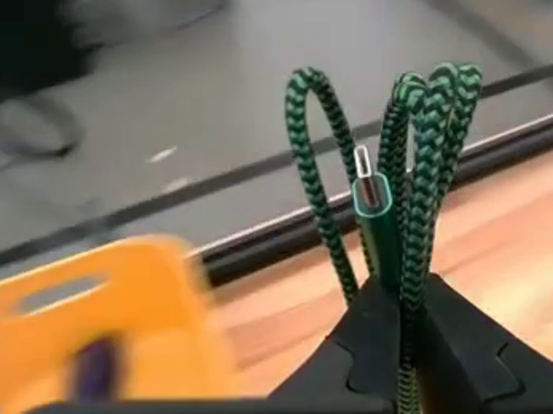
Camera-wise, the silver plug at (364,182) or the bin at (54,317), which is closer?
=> silver plug
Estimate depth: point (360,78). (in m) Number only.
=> 2.070
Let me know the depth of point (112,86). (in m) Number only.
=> 2.196
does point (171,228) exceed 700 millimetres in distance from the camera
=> Yes.
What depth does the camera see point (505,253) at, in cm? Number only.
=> 35.8
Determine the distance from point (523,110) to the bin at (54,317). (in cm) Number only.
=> 188.2
